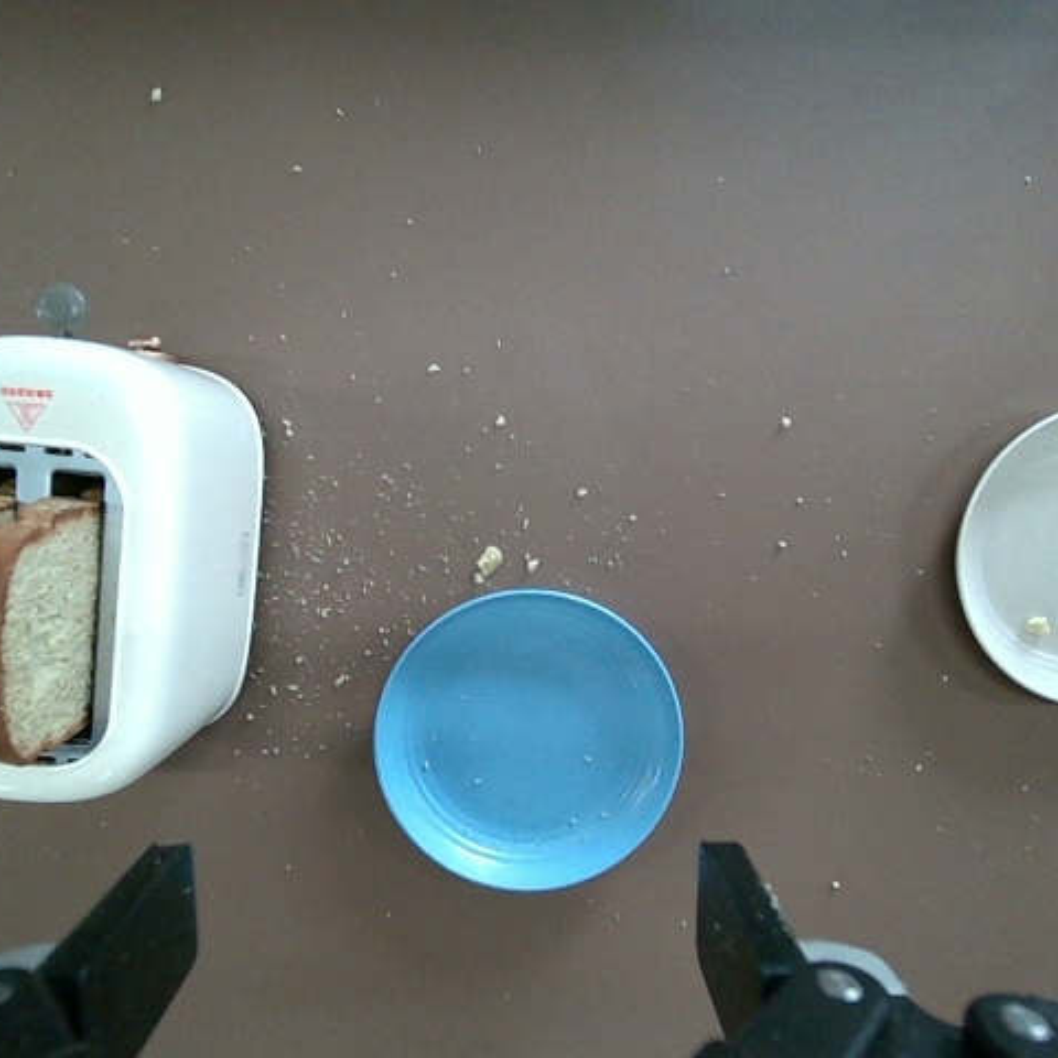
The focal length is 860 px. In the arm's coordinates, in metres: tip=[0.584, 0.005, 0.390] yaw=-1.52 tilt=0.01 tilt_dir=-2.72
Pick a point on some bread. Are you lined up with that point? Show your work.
Bread: pixel (23, 627)
Spot straight below the gripper: (485, 571)
Error right in the picture ~ -0.184 m
Error up in the picture ~ 0.012 m (as if seen from straight overhead; perspective puts the point's pixel below the landing spot)
Picture right, in the arm's axes = (cos(yaw), sin(yaw)) = (cos(-1.52), sin(-1.52)) = (0.051, -0.999)
Picture up, in the arm's axes = (-sin(yaw), cos(yaw)) = (0.999, 0.051)
Move = error right * picture right + error up * picture up = -0.184 * (0.051, -0.999) + 0.012 * (0.999, 0.051) = (0.003, 0.184) m
Target = tip + move = (0.584, 0.005) + (0.003, 0.184) = (0.587, 0.189) m
Distance to move = sqrt(0.003**2 + 0.184**2) = 0.184 m
Lined up (within 0.02 m)? 0.184 >= 0.02, so no
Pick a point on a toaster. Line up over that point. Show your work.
Toaster: pixel (58, 417)
Spot straight below the gripper: (485, 571)
Error right in the picture ~ -0.190 m
Error up in the picture ~ 0.099 m
Picture right, in the arm's axes = (cos(yaw), sin(yaw)) = (cos(-1.52), sin(-1.52)) = (0.051, -0.999)
Picture up, in the arm's axes = (-sin(yaw), cos(yaw)) = (0.999, 0.051)
Move = error right * picture right + error up * picture up = -0.190 * (0.051, -0.999) + 0.099 * (0.999, 0.051) = (0.089, 0.195) m
Target = tip + move = (0.584, 0.005) + (0.089, 0.195) = (0.673, 0.200) m
Distance to move = sqrt(0.089**2 + 0.195**2) = 0.214 m
Lined up before moving (within 0.02 m)? 0.214 >= 0.02, so no
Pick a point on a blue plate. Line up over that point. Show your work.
Blue plate: pixel (527, 732)
Spot straight below the gripper: (485, 571)
Error right in the picture ~ 0.025 m
Error up in the picture ~ -0.106 m
Picture right, in the arm's axes = (cos(yaw), sin(yaw)) = (cos(-1.52), sin(-1.52)) = (0.051, -0.999)
Picture up, in the arm's axes = (-sin(yaw), cos(yaw)) = (0.999, 0.051)
Move = error right * picture right + error up * picture up = 0.025 * (0.051, -0.999) + (-0.106) * (0.999, 0.051) = (-0.105, -0.030) m
Target = tip + move = (0.584, 0.005) + (-0.105, -0.030) = (0.479, -0.025) m
Distance to move = sqrt((-0.105)**2 + (-0.030)**2) = 0.109 m
Lined up before moving (within 0.02 m)? 0.109 >= 0.02, so no
